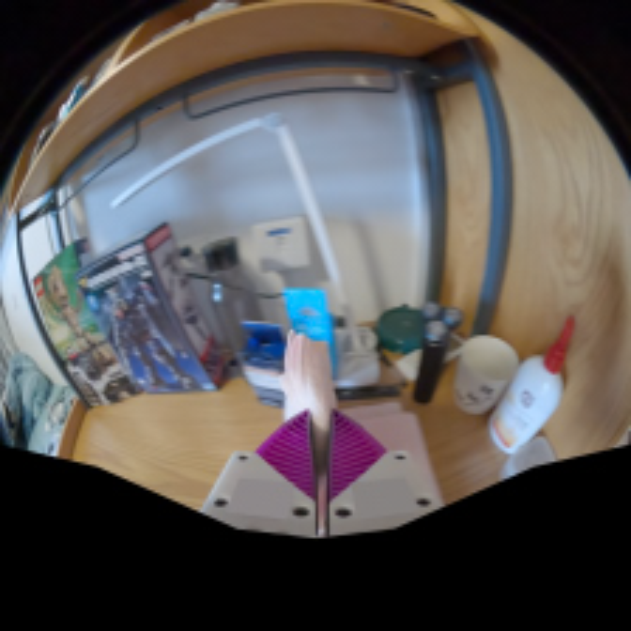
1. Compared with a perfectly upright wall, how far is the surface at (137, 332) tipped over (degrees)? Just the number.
3
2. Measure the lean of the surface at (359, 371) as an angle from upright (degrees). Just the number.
77
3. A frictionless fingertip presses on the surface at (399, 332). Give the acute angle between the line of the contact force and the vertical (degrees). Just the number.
1
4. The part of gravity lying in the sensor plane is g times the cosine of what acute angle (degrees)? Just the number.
33
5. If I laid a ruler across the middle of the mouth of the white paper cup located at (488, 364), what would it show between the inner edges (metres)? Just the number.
0.088
